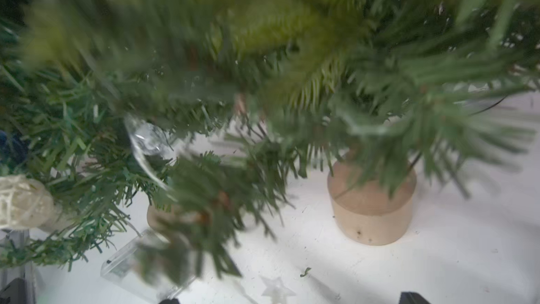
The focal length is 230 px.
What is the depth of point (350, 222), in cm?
22.0
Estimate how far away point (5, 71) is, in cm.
11.5
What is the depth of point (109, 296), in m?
0.28
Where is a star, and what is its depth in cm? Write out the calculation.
Pixel: (276, 290)
Edge pixels: (260, 276), (286, 299)
Size in pixels = sqrt((286 - 260)**2 + (299 - 276)**2) = 35 px
Physical size ~ 3.2 cm
Distance = focal length * physical size / size in pixels = 230 * 3.2 / 35 = 21.0 cm
